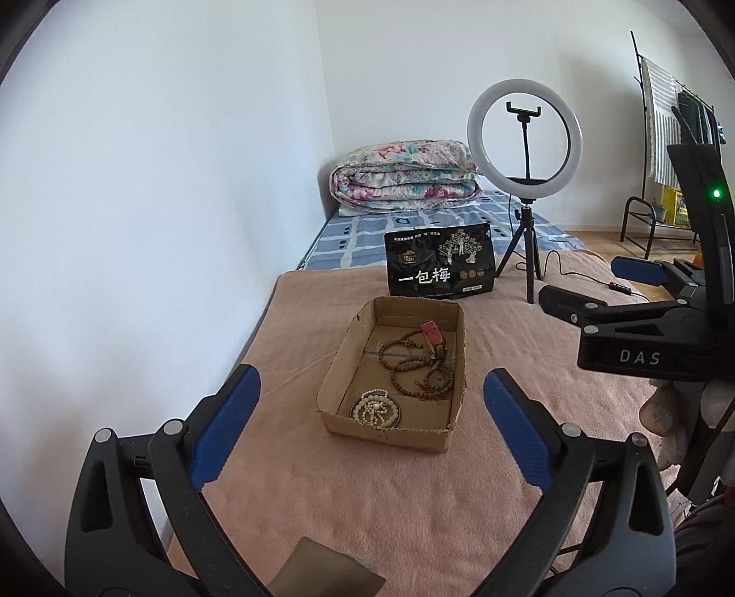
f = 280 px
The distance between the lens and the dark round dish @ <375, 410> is 36 centimeters.
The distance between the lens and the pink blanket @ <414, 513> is 24 centimeters.
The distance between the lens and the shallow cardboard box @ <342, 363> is 41 centimeters.
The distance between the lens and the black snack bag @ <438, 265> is 58 centimeters.
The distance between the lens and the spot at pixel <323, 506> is 25 centimeters.
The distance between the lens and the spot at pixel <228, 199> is 50 centimeters.
